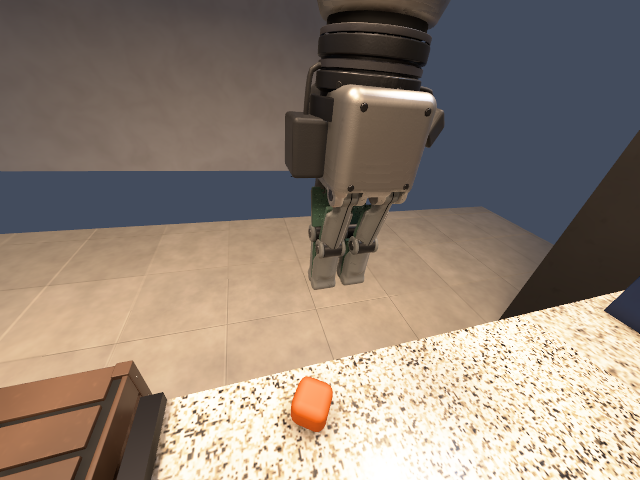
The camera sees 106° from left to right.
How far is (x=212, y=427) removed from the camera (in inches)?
14.16

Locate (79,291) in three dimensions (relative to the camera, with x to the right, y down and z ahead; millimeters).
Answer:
(-1675, 359, 1687)

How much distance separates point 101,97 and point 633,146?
4.906 meters

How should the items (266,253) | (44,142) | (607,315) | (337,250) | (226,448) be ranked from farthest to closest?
(44,142)
(266,253)
(607,315)
(226,448)
(337,250)

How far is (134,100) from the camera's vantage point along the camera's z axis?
10.597ft

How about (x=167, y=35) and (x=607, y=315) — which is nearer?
(x=607, y=315)

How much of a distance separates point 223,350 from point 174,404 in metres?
1.162

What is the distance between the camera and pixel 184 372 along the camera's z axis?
129.9 cm

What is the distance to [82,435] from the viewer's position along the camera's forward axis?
0.387 meters

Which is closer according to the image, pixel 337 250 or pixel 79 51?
pixel 337 250

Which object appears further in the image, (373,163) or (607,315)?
(607,315)

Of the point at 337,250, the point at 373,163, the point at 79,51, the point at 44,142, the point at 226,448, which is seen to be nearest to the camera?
the point at 373,163

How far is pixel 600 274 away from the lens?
123.8 cm

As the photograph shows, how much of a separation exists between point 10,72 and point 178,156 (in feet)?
5.887

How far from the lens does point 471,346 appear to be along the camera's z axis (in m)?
0.517

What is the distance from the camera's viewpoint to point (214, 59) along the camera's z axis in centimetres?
323.5

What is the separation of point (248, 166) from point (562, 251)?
398.3 centimetres

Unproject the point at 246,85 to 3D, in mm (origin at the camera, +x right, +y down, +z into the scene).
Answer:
(-1058, -2225, 3488)

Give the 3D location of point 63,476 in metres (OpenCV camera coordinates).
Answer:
(-0.368, 0.340, 0.348)

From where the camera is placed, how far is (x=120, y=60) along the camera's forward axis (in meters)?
2.990

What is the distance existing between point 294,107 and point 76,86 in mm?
2748

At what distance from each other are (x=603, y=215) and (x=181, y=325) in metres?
2.410

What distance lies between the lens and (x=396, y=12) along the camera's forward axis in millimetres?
113
